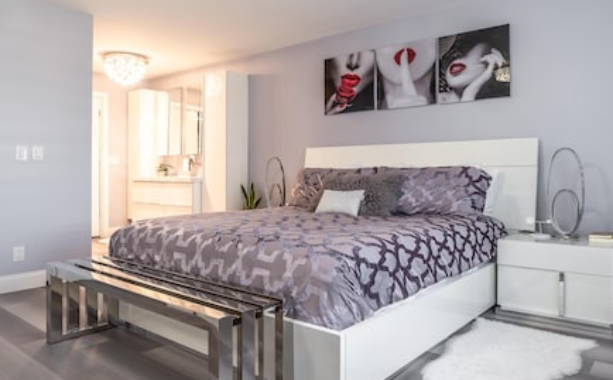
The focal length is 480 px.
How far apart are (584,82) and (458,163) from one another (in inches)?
43.5

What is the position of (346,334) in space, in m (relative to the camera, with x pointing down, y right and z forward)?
(0.57, 0.17, 1.95)

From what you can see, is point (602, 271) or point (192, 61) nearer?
point (602, 271)

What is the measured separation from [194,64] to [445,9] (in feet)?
11.5

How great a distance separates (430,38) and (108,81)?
501 cm

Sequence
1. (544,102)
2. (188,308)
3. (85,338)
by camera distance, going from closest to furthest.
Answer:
1. (188,308)
2. (85,338)
3. (544,102)

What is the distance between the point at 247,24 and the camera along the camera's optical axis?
4.54 meters

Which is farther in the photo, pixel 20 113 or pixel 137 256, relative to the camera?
pixel 20 113

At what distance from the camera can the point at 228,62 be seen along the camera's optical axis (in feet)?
19.6

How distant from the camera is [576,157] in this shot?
337 centimetres

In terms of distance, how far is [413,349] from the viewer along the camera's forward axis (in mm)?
2386

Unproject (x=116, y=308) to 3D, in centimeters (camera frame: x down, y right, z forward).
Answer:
(72, -116, 308)

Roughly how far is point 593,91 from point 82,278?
3.49m

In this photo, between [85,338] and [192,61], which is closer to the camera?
[85,338]

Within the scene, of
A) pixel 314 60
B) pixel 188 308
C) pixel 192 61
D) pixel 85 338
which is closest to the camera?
pixel 188 308

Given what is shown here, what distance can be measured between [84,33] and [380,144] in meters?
2.90

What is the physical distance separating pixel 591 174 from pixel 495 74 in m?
1.06

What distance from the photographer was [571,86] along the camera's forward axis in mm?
3378

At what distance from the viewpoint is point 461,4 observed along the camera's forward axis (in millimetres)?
3882

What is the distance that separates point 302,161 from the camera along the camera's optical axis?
5206 mm

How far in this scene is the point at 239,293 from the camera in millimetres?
2201

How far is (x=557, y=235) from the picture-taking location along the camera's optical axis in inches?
133

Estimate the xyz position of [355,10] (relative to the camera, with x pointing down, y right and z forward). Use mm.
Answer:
(-1583, 432, 4095)
